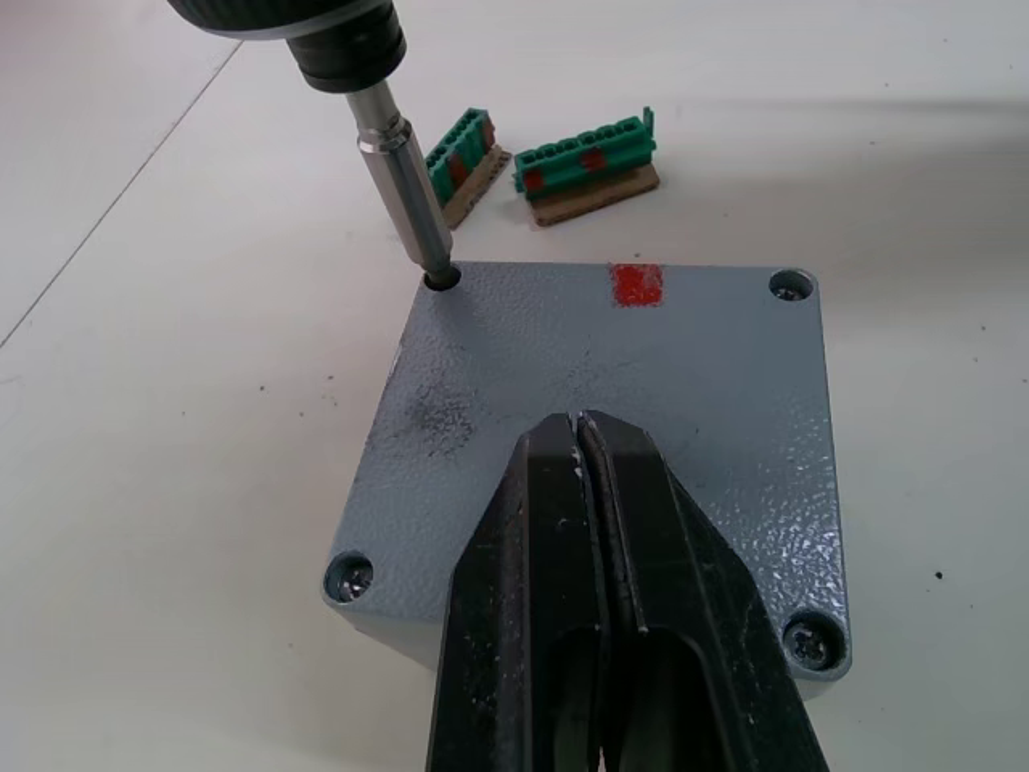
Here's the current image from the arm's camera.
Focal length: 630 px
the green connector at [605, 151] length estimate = 48 mm.
